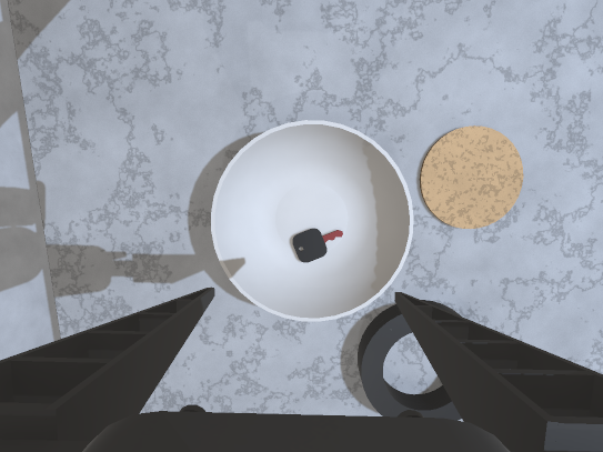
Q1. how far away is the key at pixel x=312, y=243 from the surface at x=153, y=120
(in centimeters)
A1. Approx. 17.7 cm

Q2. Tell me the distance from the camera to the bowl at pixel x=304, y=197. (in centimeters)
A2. Approx. 30.7 cm

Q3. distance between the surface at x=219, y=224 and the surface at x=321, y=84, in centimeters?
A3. Approx. 14.9 cm

